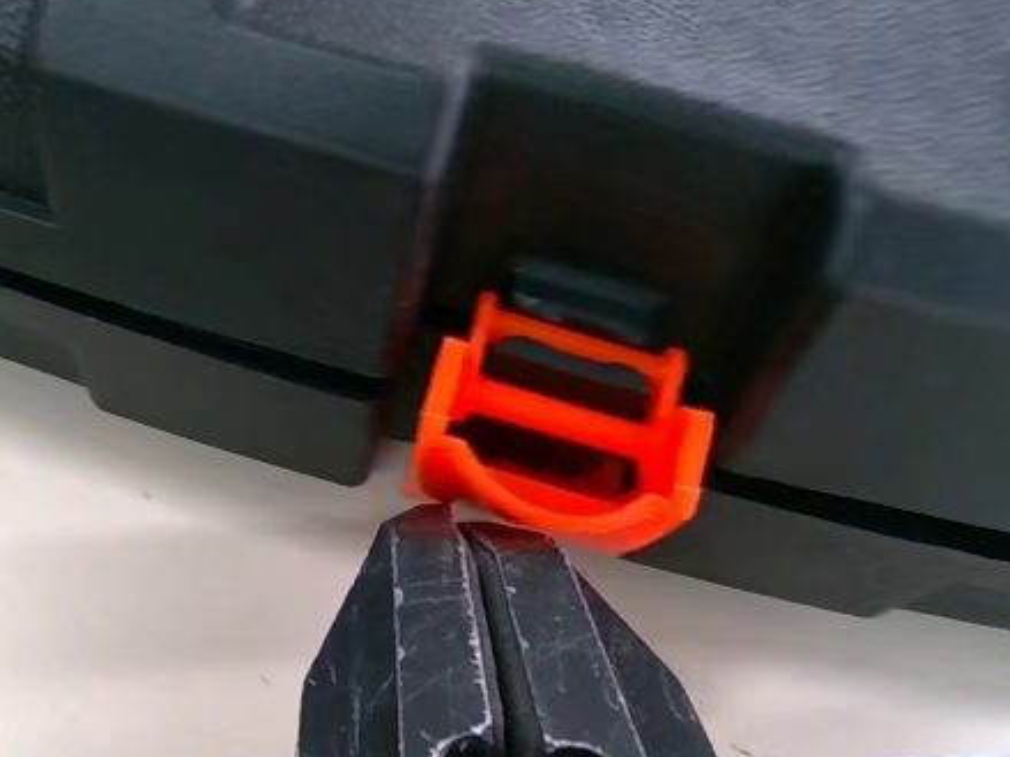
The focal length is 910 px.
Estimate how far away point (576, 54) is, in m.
0.073
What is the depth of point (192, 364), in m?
0.105
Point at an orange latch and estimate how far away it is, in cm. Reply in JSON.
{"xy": [564, 419], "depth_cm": 8.9}
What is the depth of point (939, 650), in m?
0.124
